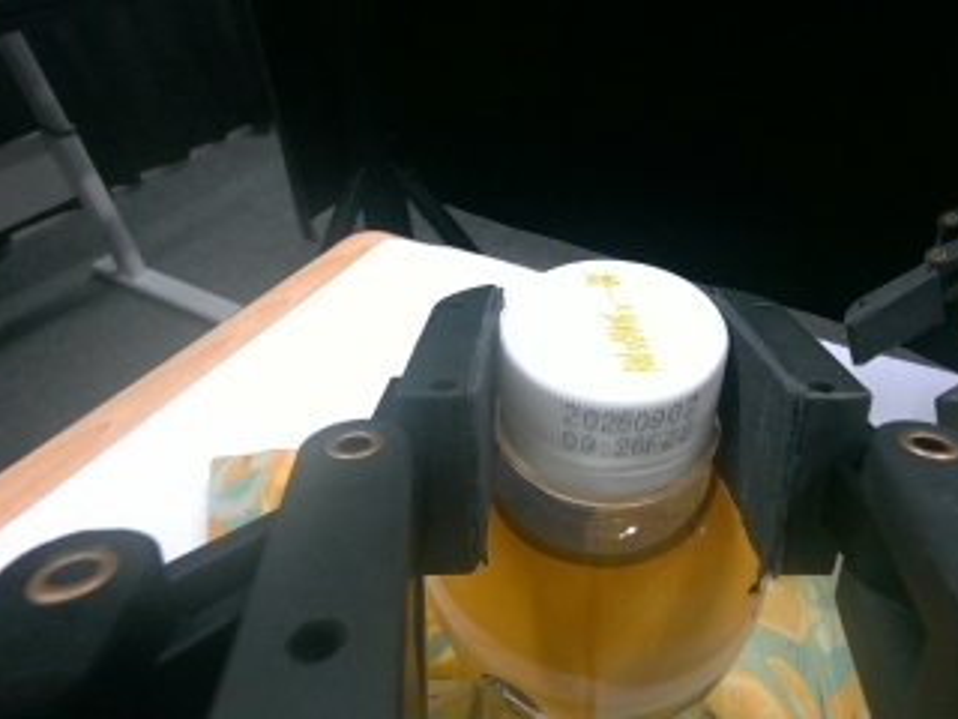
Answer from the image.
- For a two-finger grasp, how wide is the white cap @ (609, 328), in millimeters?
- Roughly 31 mm.
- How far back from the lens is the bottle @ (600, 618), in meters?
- About 0.098 m.
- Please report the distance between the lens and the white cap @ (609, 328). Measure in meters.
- The white cap @ (609, 328) sits about 0.097 m away.
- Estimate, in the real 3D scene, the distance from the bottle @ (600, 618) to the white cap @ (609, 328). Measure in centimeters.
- About 4.4 cm apart.
